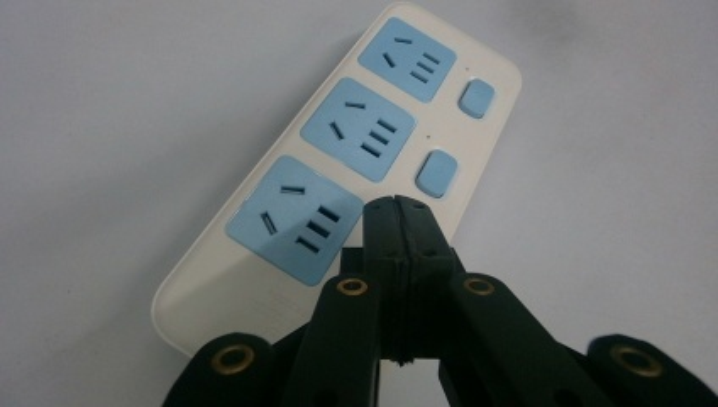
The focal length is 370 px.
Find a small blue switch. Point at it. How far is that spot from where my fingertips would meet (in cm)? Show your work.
Where the fingertips would meet: at (390, 228), depth ≈ 11.4 cm
Small blue switch: at (434, 177), depth ≈ 13.5 cm
Ahead = object depth − fingertip depth = 13.5 − 11.4 = 2.1 cm
Right of the fingertips ≈ 1.8 cm
Down from the fingertips ≈ -1.7 cm
Total distance = √(ahead² + right² + down²) = √(2.1² + 1.8² + (-1.7)²) = 3.2 cm
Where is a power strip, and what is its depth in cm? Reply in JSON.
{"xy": [392, 131], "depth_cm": 13.9}
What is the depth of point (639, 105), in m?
0.215
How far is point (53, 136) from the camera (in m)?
0.145
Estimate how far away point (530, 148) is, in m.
0.189
